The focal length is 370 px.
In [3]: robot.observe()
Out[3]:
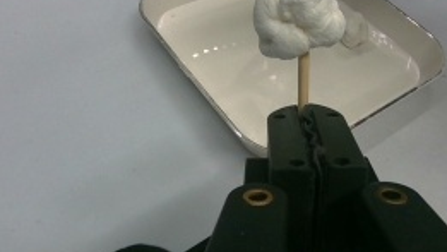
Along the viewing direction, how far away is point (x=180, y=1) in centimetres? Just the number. 25.2
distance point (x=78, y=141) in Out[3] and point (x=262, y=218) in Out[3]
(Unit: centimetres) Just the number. 14.8
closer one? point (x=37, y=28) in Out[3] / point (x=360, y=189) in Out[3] point (x=360, y=189) in Out[3]
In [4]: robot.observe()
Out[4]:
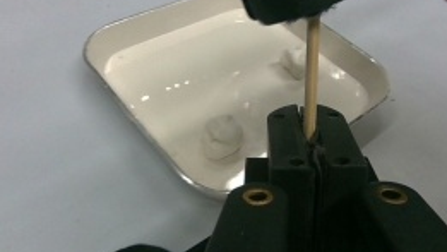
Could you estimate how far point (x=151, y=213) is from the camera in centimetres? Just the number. 18.4
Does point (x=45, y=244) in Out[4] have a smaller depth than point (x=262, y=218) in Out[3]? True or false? false
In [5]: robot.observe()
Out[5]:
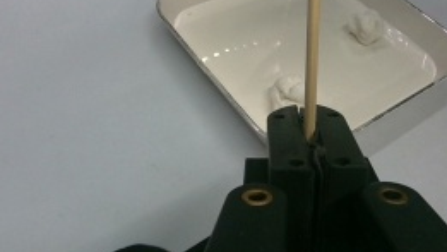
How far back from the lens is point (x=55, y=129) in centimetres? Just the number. 19.6
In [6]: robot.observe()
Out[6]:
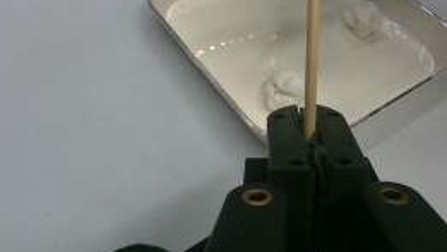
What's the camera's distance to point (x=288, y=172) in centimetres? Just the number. 7.7
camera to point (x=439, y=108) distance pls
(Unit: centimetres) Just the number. 20.1
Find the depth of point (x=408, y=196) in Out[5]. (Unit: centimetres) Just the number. 6.9
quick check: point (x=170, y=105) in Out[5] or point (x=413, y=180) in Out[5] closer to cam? point (x=413, y=180) in Out[5]
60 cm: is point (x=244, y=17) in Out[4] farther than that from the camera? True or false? false
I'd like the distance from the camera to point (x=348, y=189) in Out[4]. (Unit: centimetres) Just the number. 7.5
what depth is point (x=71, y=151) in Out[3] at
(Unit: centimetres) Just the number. 18.8
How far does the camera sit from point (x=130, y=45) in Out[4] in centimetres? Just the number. 25.8
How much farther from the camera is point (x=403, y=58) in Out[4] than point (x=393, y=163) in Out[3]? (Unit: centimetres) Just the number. 8.1
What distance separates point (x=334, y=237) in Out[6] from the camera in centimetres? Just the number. 7.7
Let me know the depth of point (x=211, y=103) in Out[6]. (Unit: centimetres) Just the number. 20.0
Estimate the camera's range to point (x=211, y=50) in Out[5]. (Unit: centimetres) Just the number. 23.0
